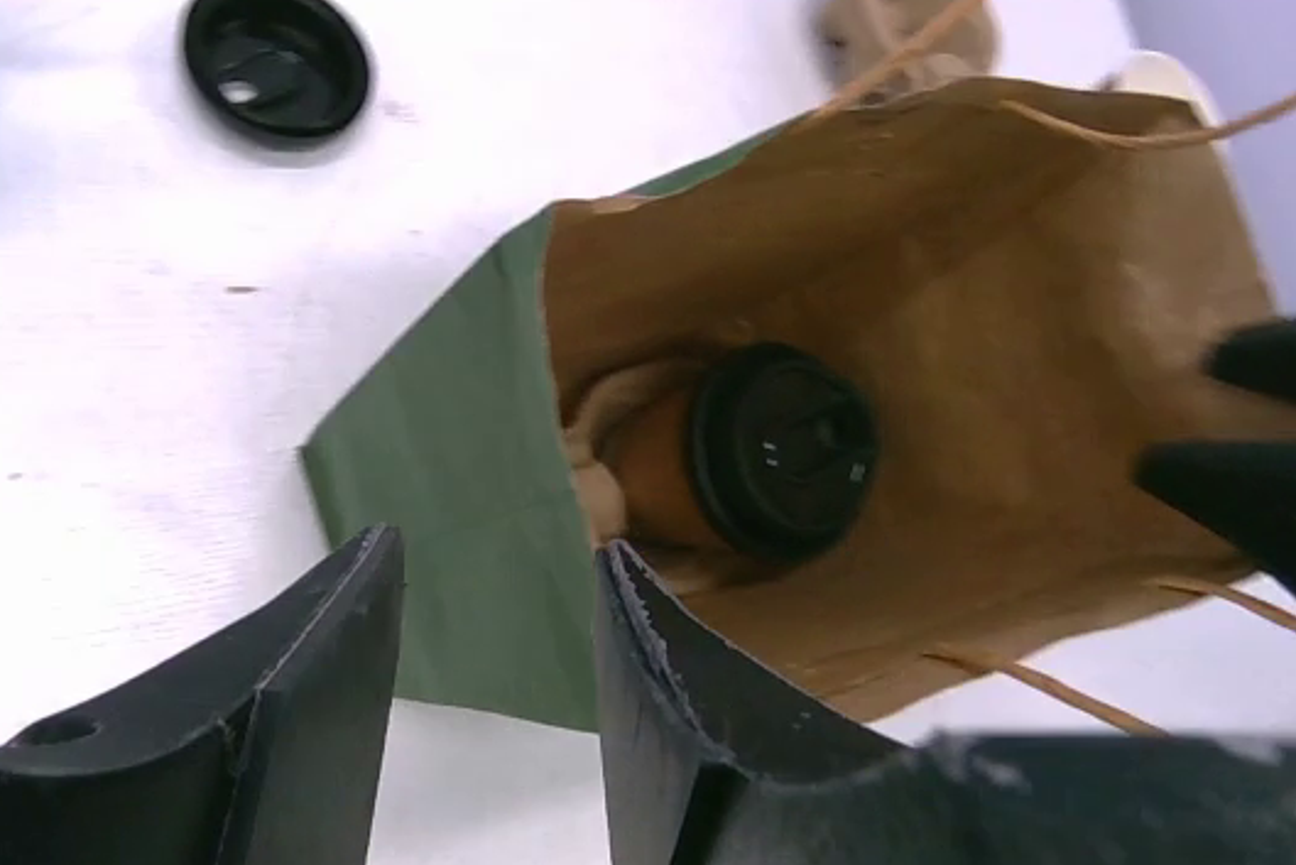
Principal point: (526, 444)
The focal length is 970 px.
**How is the takeout coffee positioned relative to the camera? Give its x, y, z in millimeters, where the axes are x right, y up, z backward.**
(98, -2, -367)

**What is the 3D position of the loose black lid relative to the camera, given as x, y, z in millimeters with axes x right, y up, z backward?**
(-121, 186, -464)

